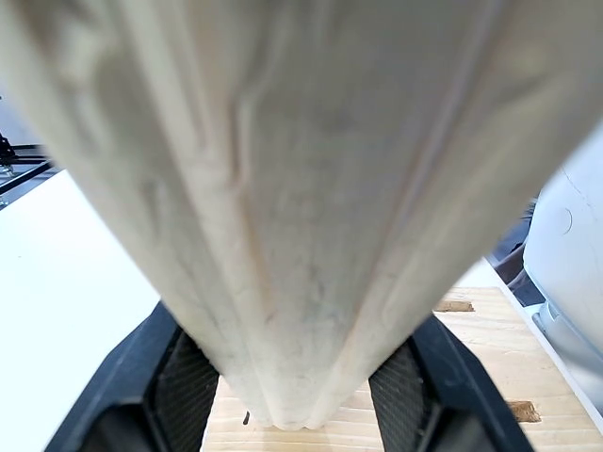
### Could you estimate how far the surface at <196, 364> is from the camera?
Roughly 0.070 metres from the viewpoint.

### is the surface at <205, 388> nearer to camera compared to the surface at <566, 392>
Yes

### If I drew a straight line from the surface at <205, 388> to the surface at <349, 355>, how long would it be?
My estimate is 0.041 metres.

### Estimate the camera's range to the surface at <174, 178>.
About 0.045 metres from the camera.

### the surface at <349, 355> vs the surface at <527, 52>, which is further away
The surface at <349, 355> is further away.

